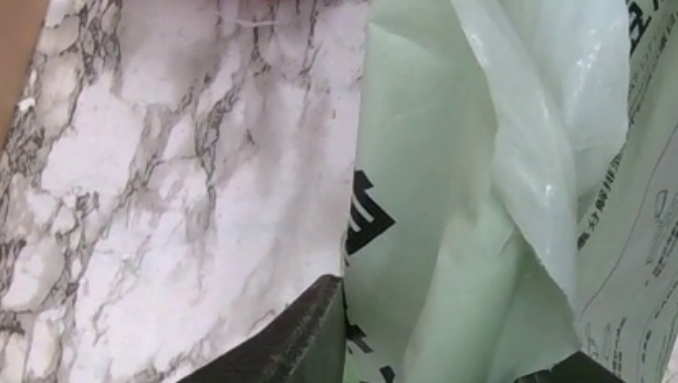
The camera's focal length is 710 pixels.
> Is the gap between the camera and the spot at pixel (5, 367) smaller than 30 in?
Yes.
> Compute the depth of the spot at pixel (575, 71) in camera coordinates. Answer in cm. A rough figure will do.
It's 9 cm away.
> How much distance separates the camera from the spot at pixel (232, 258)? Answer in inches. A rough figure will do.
It's about 14 in away.
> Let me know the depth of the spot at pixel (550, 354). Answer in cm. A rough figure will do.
The depth is 10 cm.
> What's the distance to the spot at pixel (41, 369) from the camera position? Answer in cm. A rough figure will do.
Around 36 cm.
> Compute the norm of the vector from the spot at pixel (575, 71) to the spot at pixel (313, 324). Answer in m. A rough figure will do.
Roughly 0.06 m in a straight line.
